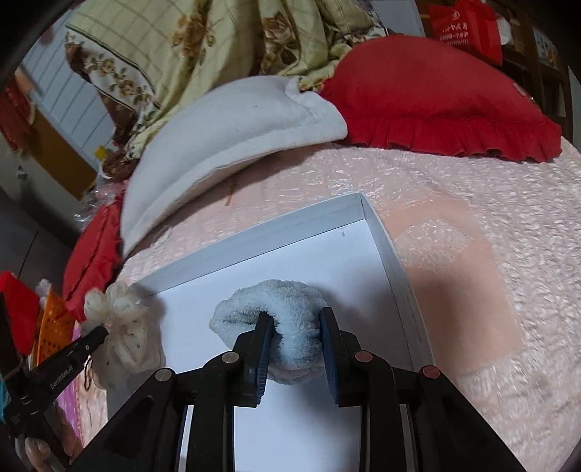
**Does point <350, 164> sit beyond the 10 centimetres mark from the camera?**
yes

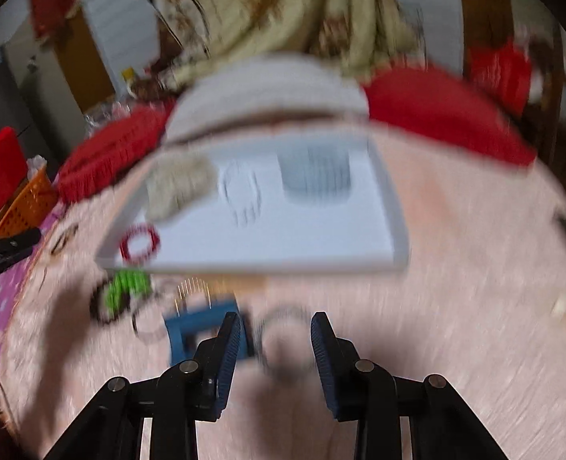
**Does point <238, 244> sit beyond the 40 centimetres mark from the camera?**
no

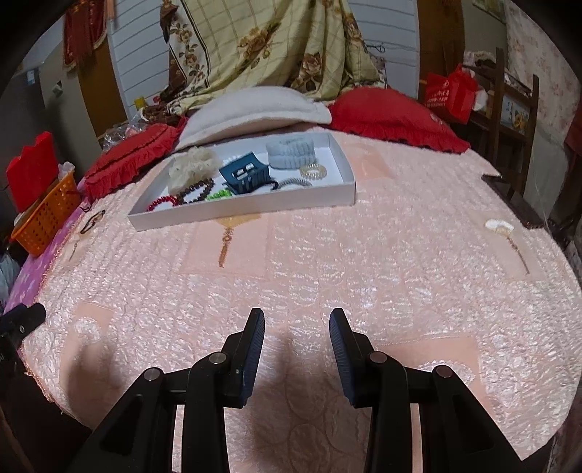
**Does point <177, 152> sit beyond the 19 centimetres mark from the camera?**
yes

